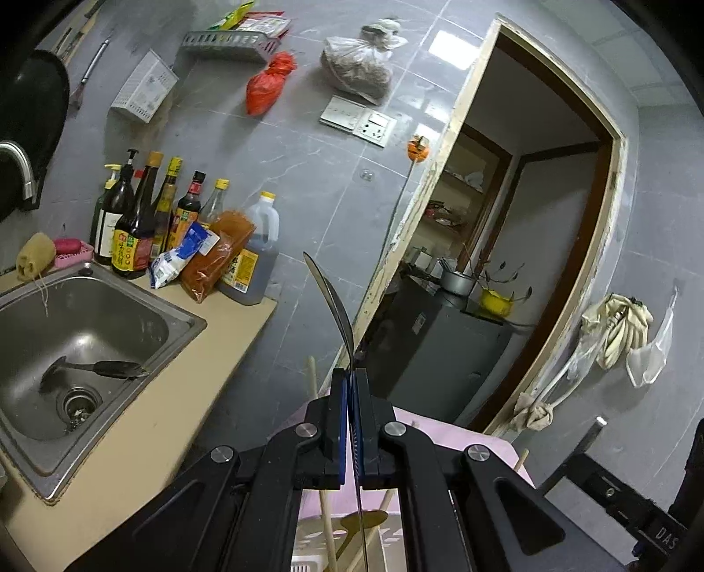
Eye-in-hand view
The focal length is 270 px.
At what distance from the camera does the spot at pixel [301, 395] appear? 78.2cm.
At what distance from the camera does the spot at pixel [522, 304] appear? 122.4cm.
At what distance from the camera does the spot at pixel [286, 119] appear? 53.2cm.
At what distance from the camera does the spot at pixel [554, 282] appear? 102.9cm.
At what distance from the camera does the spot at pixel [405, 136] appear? 55.6cm.
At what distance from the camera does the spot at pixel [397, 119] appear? 54.0cm.
